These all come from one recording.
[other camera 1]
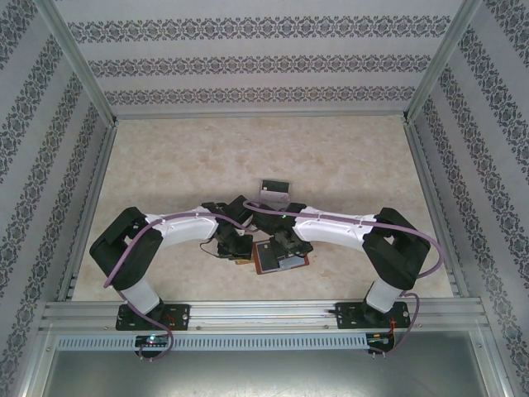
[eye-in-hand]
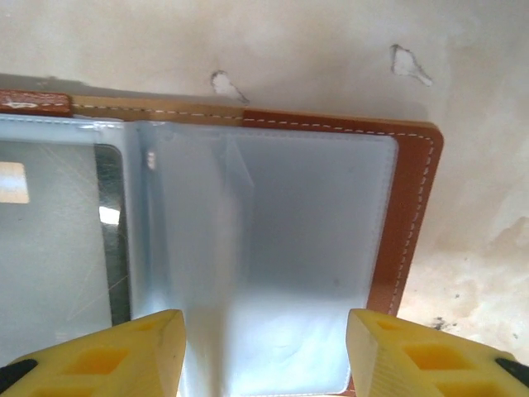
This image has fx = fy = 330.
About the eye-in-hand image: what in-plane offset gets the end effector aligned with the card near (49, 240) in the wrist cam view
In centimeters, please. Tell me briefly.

6.4 centimeters to the left and 2.1 centimeters up.

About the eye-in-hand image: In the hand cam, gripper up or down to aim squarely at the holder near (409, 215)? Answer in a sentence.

That's a move up.

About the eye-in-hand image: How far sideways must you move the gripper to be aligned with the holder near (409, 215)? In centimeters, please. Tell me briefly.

4.7 centimeters to the right, more or less.

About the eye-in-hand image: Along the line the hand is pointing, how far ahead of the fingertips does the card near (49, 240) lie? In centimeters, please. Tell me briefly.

About 1.2 centimeters.

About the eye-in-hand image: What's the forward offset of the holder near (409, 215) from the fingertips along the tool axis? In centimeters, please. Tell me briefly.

Approx. 2.4 centimeters.

